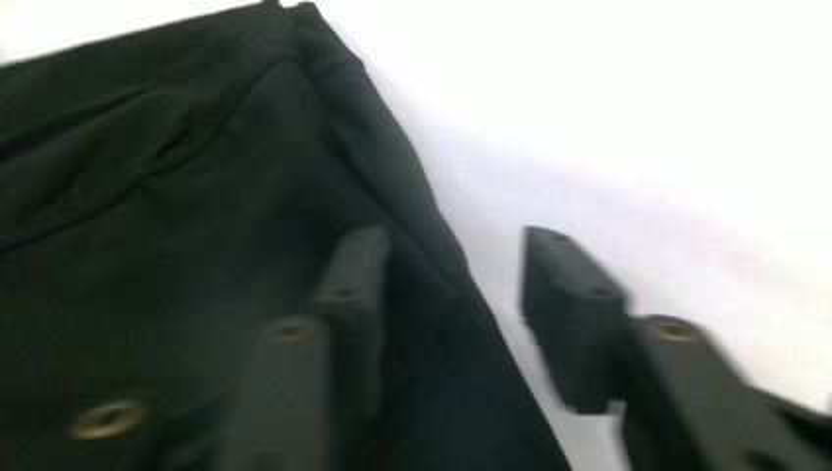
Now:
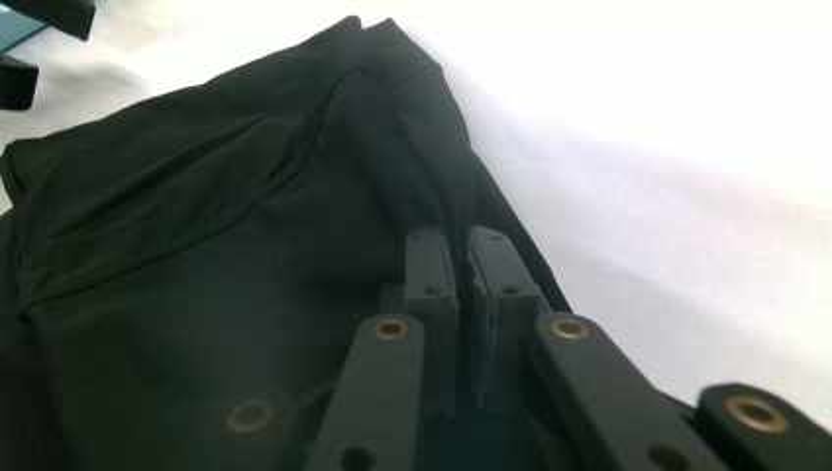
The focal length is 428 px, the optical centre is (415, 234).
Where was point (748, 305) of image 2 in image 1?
hidden
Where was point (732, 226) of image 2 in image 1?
[694, 279]
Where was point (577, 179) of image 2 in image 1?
[531, 216]
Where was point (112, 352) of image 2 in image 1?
out of view
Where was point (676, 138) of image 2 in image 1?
[634, 176]
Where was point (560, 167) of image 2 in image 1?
[512, 201]
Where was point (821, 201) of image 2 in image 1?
[778, 255]
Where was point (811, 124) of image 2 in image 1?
[764, 171]
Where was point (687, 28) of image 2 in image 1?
[643, 58]
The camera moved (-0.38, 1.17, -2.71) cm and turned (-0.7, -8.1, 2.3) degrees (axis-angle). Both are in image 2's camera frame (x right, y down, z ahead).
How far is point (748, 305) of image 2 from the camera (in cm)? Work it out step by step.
Same point in image 1: hidden, so can't triangulate
Depth: about 13.5 cm
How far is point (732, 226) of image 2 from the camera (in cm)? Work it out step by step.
Same point in image 1: (694, 279)
Lens distortion: small
With the camera's turn undone = (694, 279) rotated by (0.7, 8.1, -2.3) degrees = (791, 265)
Parallax in x = 791 - 732 = 59 px
Pixels from centre = 791 - 415 = 376 px
Depth = (focal length * move right - pixels from centre * move ahead) / parallax = (428 * (-0.38) - 376 * (-2.71)) / 59 = (-162.64 - (-1018.96)) / 59 = 856.32 / 59 = 14.5 cm
